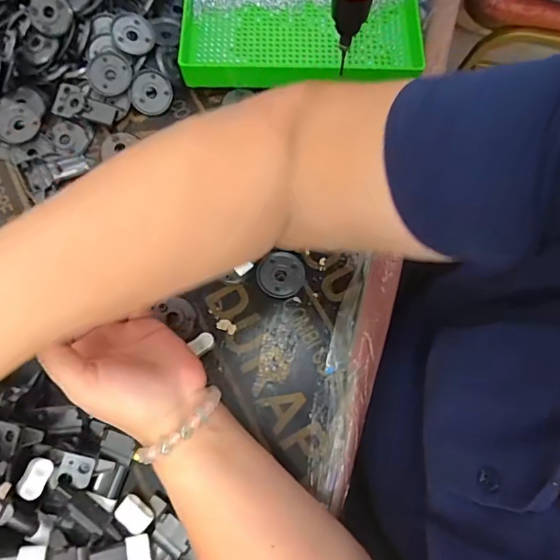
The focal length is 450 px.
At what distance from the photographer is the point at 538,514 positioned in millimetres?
208

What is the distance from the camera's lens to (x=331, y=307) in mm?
415

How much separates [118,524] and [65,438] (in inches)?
2.99

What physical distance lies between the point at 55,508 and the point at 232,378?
0.162m

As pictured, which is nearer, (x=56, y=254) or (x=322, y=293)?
(x=56, y=254)

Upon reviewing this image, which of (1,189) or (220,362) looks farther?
(1,189)

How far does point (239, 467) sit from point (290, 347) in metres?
0.121

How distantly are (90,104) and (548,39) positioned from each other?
36.58 inches

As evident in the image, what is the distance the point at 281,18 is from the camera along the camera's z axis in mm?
490

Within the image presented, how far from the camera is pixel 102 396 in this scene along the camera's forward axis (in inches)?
11.31

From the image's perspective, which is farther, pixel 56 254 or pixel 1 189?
pixel 1 189

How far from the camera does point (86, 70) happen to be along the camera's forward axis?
0.461 meters

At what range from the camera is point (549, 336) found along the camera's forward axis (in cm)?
22.2

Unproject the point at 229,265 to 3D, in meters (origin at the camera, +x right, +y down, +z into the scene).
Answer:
(-0.031, -0.009, 0.280)

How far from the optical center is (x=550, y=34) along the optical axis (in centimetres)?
90.8

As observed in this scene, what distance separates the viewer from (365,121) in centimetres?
27.7

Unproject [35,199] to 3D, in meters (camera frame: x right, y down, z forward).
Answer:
(-0.225, -0.073, 0.415)

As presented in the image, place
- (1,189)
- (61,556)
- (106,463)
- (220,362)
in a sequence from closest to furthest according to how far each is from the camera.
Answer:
(61,556) < (106,463) < (220,362) < (1,189)

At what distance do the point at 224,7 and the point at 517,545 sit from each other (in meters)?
0.541

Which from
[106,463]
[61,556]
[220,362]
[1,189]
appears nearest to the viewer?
[61,556]

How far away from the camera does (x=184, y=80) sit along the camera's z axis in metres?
0.462

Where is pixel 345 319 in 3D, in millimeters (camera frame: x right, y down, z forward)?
(59, 36, 409)
